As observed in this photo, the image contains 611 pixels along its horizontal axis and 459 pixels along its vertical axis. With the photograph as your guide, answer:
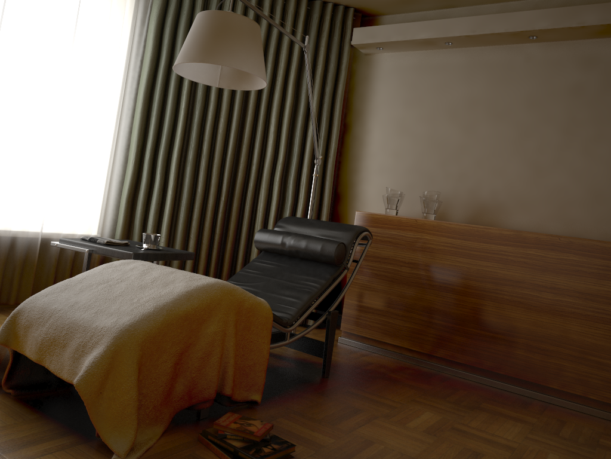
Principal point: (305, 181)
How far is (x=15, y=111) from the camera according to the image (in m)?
3.14

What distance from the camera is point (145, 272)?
7.03 ft

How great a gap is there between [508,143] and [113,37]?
9.20 feet

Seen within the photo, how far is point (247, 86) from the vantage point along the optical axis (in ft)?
8.91

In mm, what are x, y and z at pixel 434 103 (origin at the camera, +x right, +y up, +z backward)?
(945, 579, -3872)

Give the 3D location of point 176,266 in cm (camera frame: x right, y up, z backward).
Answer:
(-91, -60, -373)

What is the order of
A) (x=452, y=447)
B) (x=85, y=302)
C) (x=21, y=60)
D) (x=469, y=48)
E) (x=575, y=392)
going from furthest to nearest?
(x=469, y=48) > (x=21, y=60) > (x=575, y=392) > (x=452, y=447) > (x=85, y=302)

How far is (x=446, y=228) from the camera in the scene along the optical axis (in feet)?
10.7

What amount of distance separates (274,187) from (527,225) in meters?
1.77

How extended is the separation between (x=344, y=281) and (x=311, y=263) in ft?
4.03

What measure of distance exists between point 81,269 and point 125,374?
2129 millimetres

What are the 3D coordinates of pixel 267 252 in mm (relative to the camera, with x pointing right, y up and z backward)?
(-225, -418, -3132)

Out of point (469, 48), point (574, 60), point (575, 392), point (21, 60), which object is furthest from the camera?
point (469, 48)

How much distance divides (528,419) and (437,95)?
2.22m

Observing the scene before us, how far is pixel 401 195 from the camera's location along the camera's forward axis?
11.8 ft

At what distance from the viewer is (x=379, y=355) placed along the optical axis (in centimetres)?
335

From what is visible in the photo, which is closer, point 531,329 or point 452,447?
point 452,447

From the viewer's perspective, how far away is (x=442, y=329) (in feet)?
10.4

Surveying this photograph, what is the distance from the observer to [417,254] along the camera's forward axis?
3.33m

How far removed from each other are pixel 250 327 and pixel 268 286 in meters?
0.61

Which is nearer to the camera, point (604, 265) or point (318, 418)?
point (318, 418)

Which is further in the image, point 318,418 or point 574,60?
point 574,60

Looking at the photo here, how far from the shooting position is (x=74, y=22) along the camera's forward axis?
340cm
